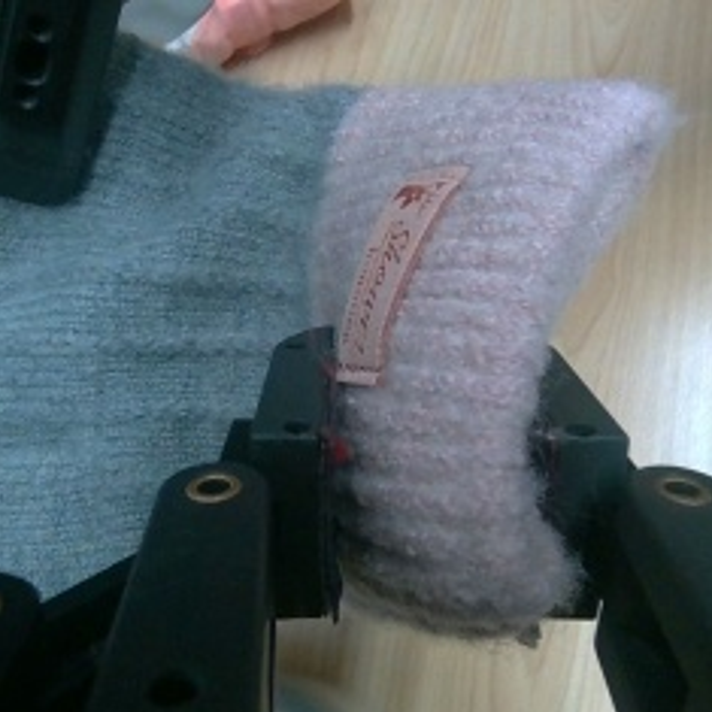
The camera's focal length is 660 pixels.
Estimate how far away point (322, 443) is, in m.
0.080
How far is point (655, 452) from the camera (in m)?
0.220
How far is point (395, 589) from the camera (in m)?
0.086
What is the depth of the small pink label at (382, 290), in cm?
9.8
